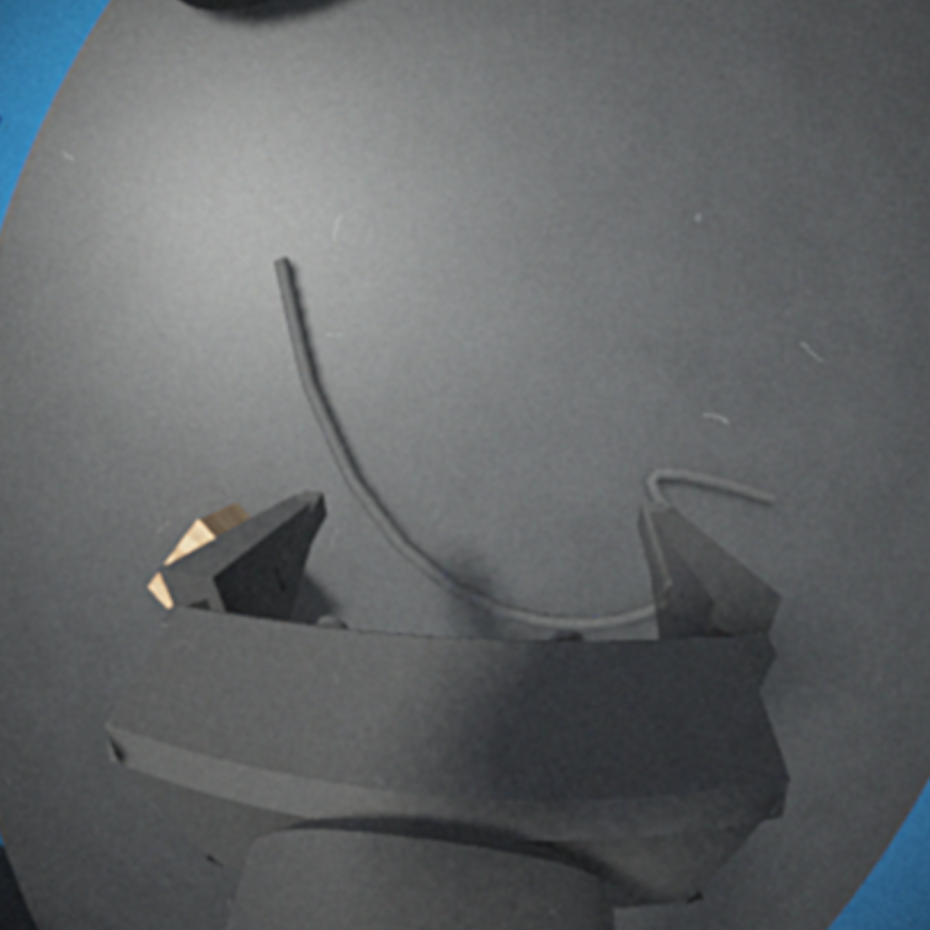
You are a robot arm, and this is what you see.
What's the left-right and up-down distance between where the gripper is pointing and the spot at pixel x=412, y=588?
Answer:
1.3 in to the left, 2.8 in down
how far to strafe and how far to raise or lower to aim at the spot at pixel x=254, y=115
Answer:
4.2 in to the left, 4.5 in up
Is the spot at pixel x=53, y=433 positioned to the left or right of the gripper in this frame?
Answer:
Left
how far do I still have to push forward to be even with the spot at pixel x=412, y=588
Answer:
2.0 in
